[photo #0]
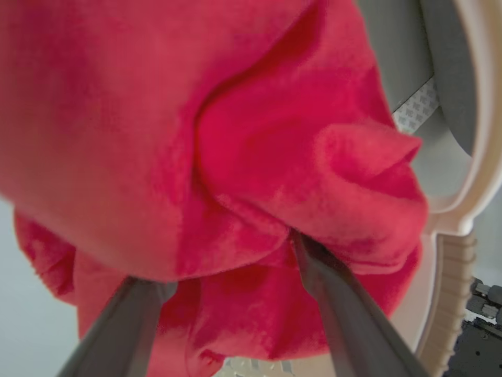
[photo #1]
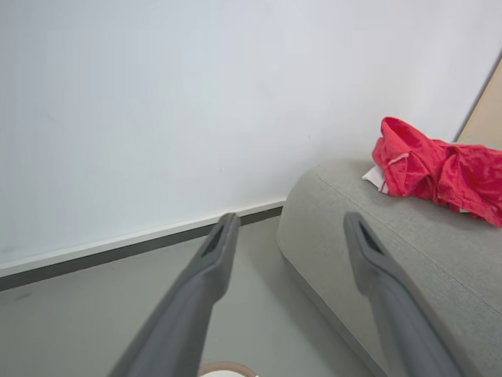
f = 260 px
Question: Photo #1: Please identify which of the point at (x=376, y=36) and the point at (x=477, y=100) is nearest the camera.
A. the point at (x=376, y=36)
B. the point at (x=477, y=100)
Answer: A

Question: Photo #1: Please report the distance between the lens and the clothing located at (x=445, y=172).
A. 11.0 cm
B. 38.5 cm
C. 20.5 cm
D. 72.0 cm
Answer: B

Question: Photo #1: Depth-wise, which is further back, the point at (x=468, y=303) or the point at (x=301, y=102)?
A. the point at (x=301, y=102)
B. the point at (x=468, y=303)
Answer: A

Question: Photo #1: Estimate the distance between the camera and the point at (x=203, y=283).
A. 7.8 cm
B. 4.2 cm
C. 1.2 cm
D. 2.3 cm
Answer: A

